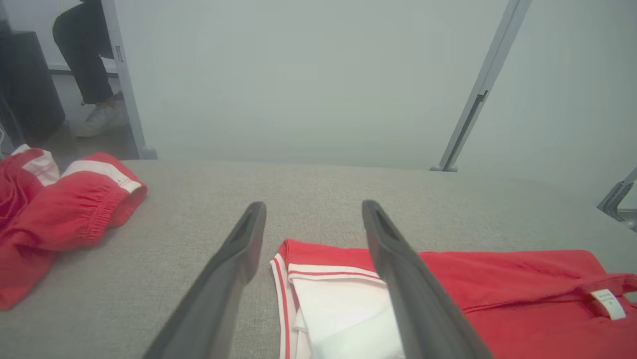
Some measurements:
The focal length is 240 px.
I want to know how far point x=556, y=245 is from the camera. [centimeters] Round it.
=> 35 cm
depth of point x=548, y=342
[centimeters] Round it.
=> 21 cm
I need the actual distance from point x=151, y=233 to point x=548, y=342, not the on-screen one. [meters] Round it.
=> 0.42 m
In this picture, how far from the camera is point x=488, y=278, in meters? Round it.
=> 0.26 m
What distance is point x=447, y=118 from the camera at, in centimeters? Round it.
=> 78 cm
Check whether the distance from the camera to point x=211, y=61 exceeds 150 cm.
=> no
